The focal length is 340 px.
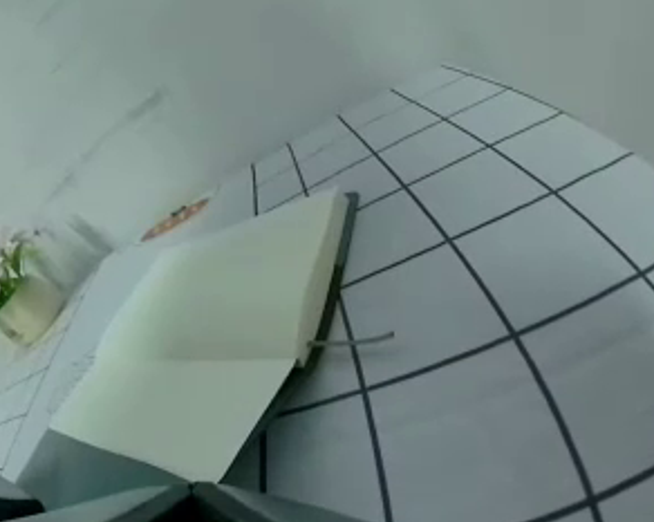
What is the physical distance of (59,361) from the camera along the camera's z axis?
11.45 inches

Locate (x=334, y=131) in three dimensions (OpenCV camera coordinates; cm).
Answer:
(1.3, -14.4, 38.9)

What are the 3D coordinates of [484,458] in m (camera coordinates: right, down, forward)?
(0.062, 0.067, 0.115)

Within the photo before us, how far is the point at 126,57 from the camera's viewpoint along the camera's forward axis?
1.133ft

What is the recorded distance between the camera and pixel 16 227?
16.86 inches

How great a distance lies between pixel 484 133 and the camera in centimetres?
26.7

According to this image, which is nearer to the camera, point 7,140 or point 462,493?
point 462,493

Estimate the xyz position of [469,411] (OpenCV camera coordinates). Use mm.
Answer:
(59, 56, 131)

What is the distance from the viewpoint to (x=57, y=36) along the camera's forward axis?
306mm

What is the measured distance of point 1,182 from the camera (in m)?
0.38

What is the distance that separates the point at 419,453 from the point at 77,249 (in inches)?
23.16

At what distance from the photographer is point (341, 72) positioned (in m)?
0.40

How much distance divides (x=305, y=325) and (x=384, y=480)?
8.7 centimetres

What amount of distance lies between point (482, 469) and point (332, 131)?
0.36 m

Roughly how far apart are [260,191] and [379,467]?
11.78 inches

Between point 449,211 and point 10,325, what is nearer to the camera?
point 449,211

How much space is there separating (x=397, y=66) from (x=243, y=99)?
187mm

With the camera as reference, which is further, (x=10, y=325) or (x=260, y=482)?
(x=10, y=325)

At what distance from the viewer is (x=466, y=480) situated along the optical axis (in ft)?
0.36

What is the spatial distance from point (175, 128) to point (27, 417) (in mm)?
402

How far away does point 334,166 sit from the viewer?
329mm

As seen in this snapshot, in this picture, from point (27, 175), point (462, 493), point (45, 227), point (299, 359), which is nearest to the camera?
point (462, 493)

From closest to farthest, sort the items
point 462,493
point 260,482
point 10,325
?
point 462,493
point 260,482
point 10,325
